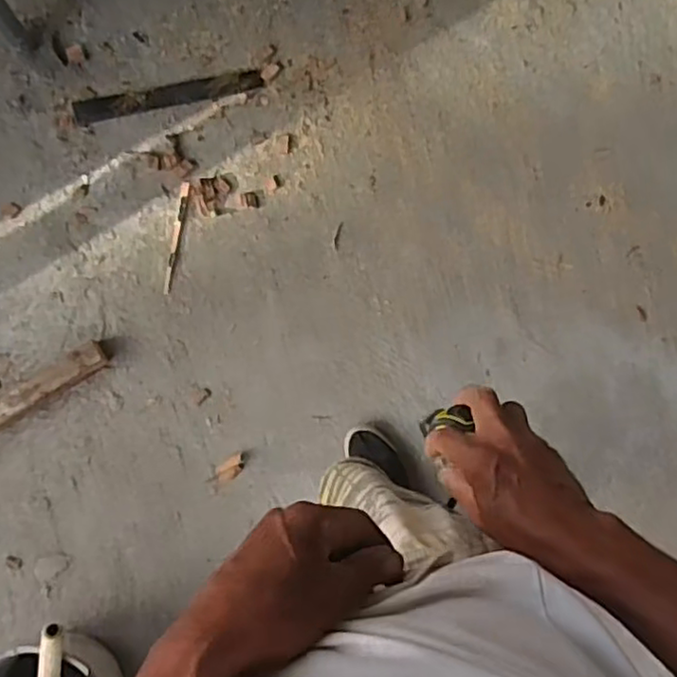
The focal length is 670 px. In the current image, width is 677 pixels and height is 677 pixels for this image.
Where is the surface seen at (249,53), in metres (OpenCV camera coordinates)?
(-0.187, -0.602, 1.413)

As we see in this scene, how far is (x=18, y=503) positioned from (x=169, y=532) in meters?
0.294

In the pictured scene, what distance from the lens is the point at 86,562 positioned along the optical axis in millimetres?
1268

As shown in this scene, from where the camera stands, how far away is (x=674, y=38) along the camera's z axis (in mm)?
1456

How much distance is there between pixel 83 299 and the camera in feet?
4.399

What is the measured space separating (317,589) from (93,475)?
41.06 inches

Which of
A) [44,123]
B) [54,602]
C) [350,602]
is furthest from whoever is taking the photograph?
[44,123]

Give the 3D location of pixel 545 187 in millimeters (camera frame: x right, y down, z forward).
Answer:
(437, -319, 1411)

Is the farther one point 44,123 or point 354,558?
point 44,123

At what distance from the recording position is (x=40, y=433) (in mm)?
1301

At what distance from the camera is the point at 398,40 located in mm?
1438

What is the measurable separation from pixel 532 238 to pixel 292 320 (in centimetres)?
53.0

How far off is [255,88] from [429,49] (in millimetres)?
383

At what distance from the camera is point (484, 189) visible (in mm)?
1415

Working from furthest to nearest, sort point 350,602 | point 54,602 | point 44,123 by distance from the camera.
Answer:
1. point 44,123
2. point 54,602
3. point 350,602

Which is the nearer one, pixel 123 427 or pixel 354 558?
pixel 354 558

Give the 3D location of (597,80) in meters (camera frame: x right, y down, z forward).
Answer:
(0.556, -0.554, 1.434)

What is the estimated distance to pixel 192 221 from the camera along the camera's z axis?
1363 millimetres

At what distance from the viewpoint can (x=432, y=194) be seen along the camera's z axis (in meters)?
1.410

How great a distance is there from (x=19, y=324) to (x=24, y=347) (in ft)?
0.155

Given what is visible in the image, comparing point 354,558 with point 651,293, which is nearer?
point 354,558

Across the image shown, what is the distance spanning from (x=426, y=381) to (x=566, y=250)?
0.406m

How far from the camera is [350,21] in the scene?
1433mm
